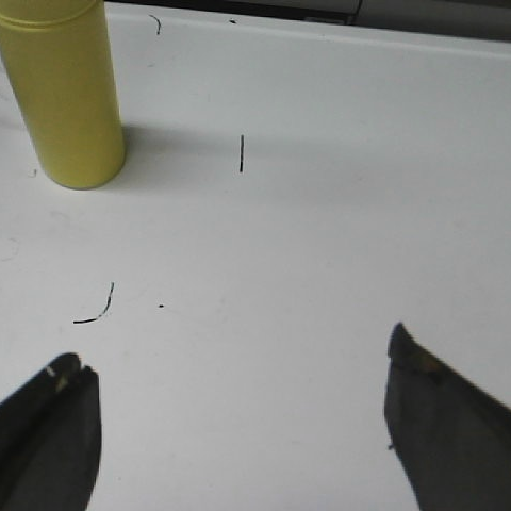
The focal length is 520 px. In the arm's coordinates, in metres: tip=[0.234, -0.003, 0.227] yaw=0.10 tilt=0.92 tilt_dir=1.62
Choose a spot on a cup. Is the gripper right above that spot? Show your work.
Cup: pixel (51, 42)
Going straight down, the gripper lands at: (219, 500)
Error right in the image ≈ -0.090 m
Error up in the image ≈ 0.200 m
Image right, in the arm's axes = (cos(yaw), sin(yaw)) = (cos(0.10), sin(0.10)) = (0.995, 0.100)
Image up, in the arm's axes = (-sin(yaw), cos(yaw)) = (-0.100, 0.995)
Move = error right · image right + error up · image up = -0.090 · (0.995, 0.100) + 0.200 · (-0.100, 0.995) = (-0.110, 0.190) m
Target = tip + move = (0.234, -0.003) + (-0.110, 0.190) = (0.124, 0.187) m
Length of the move = √((-0.110)² + 0.190²) = 0.220 m
Lined up (within 0.02 m)? 0.220 ≥ 0.02, so no
